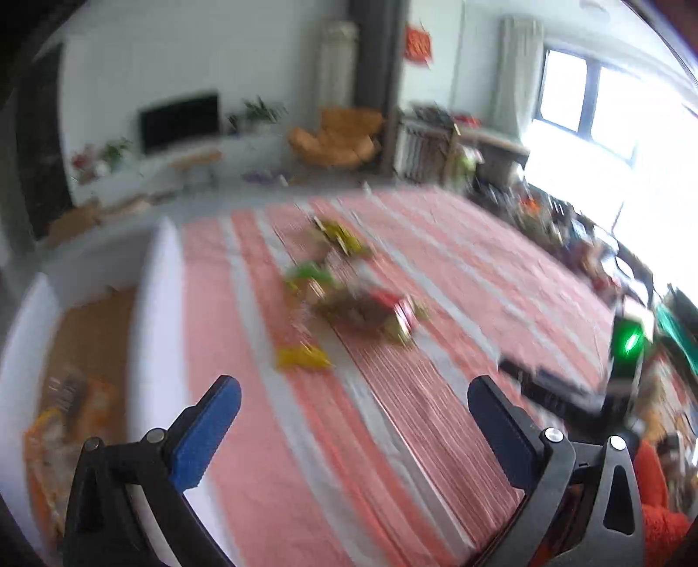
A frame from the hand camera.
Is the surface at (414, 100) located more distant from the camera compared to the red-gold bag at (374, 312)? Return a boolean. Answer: true
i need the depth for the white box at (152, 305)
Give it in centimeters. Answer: I'd estimate 25.2 centimeters.
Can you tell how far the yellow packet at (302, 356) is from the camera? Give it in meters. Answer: 0.303 meters.
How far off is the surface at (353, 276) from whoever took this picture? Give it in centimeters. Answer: 42.5 centimeters or so.
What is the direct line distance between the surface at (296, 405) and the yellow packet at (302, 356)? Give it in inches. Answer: About 2.5 inches.
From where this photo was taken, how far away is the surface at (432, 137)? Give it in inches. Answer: 75.3 inches.
